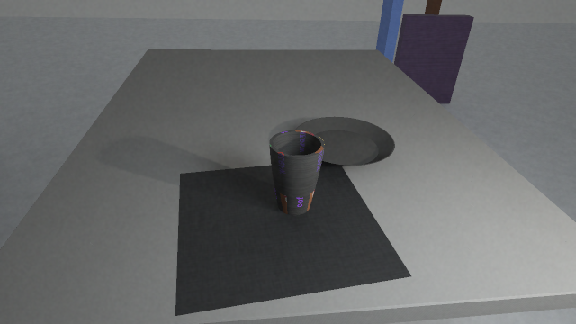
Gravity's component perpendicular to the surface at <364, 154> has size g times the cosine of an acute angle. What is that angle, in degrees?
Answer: 0
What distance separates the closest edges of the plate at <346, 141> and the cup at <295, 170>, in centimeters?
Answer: 7.0
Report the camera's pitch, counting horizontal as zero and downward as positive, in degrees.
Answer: 32
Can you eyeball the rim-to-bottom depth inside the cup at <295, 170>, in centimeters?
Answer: 9.4
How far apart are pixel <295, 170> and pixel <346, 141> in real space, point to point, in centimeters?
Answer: 25.1
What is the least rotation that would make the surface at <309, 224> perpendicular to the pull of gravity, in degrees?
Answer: 0
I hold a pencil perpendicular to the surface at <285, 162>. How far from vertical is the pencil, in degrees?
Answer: 86
